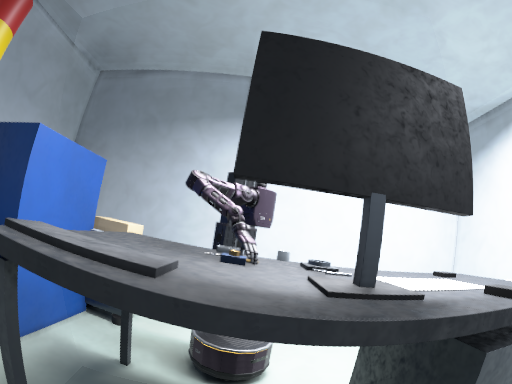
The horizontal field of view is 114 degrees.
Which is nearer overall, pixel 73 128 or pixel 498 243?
pixel 498 243

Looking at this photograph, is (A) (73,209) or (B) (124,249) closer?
(B) (124,249)

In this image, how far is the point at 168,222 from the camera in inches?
136.88

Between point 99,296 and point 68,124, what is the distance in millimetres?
4356

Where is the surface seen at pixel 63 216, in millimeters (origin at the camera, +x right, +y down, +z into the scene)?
(-1258, 160, 1351)

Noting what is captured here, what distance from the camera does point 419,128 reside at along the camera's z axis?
0.689 meters

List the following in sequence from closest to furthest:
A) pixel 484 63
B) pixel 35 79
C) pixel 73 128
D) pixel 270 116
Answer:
pixel 270 116
pixel 484 63
pixel 35 79
pixel 73 128

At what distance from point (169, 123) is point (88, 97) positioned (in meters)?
1.820

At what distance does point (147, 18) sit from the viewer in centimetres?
253.5

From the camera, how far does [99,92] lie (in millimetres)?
3801

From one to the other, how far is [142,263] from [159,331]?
162.2 cm

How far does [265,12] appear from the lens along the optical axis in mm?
2367

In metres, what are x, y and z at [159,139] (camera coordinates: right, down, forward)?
(-1.463, -0.796, 3.664)

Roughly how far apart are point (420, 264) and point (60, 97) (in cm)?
628.2

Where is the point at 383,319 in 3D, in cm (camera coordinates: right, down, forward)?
(22.2, 22.2, 37.2)

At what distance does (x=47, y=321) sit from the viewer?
3.754 feet

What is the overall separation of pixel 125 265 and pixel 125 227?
1.522 metres

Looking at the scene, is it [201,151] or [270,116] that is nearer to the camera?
[270,116]

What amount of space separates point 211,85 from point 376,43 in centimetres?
252.4

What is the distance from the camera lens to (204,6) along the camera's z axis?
2.345 m

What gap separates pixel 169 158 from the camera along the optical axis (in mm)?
3620

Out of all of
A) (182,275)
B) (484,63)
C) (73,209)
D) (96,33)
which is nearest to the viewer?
(182,275)

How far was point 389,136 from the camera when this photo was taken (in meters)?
0.681
